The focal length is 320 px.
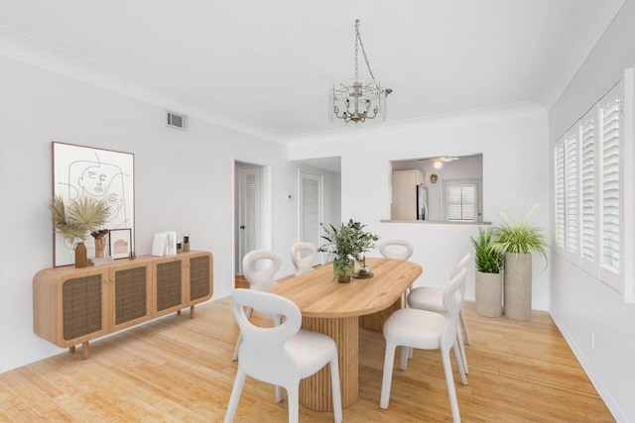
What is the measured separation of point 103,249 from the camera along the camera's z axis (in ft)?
9.49

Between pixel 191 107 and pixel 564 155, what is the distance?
405cm

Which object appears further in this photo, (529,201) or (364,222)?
(364,222)

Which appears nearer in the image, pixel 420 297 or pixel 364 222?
pixel 420 297

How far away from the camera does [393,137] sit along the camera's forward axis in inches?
191

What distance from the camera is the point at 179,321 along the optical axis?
3553 millimetres

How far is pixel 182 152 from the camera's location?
12.7 ft

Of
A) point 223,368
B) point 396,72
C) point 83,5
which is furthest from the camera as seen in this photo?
point 396,72

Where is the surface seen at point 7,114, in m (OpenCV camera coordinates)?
(-2.38, -0.75, 2.47)

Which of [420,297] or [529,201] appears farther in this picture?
[529,201]

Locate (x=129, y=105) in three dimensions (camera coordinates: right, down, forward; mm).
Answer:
(-1931, -1090, 3301)

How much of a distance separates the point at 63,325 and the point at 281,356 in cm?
200

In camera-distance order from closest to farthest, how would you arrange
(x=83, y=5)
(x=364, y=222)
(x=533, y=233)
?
(x=83, y=5) → (x=533, y=233) → (x=364, y=222)

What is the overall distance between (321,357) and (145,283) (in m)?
2.14

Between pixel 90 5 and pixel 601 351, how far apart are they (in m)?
4.02

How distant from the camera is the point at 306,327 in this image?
81.1 inches

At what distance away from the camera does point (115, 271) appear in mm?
2805

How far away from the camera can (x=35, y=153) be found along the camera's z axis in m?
2.61

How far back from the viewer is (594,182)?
2240 mm

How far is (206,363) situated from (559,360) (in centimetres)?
288

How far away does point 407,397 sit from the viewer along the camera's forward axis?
212cm

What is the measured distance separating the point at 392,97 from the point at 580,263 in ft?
7.80

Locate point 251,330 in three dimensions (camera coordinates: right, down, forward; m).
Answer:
(-0.32, 0.58, 1.57)
